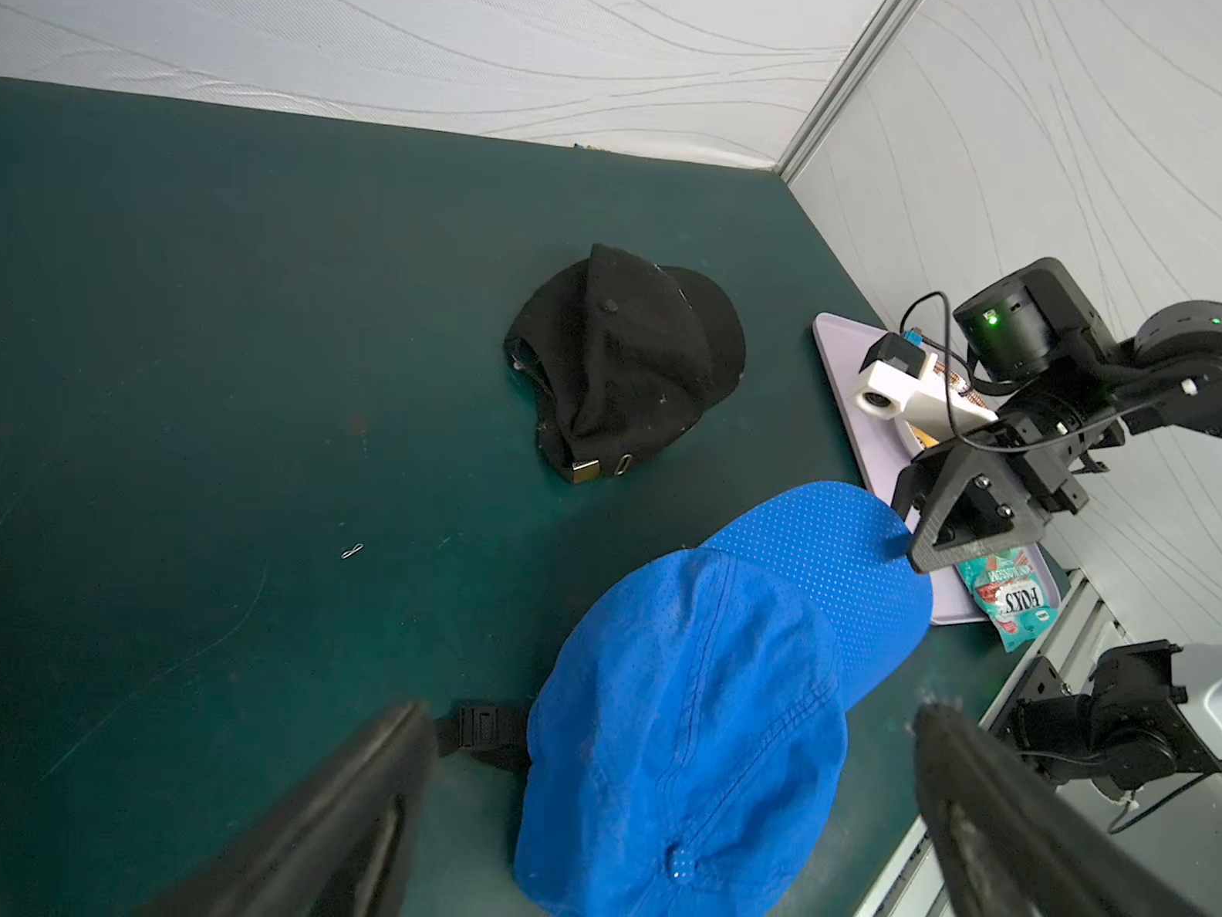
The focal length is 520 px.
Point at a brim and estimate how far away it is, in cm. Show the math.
Location: (826, 536)
Endpoints: (772, 499), (910, 654)
Size in the image = sqrt((910 - 772)^2 + (654 - 499)^2) = 208 px
Actual size ≈ 12.8 cm
Depth = focal length * actual size / size in the image = 520 * 12.8 / 208 = 32.0 cm
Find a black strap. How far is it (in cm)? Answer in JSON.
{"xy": [481, 729], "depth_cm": 29.9}
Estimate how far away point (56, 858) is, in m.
0.21
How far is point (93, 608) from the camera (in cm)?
25.0
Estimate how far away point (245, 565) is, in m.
0.28
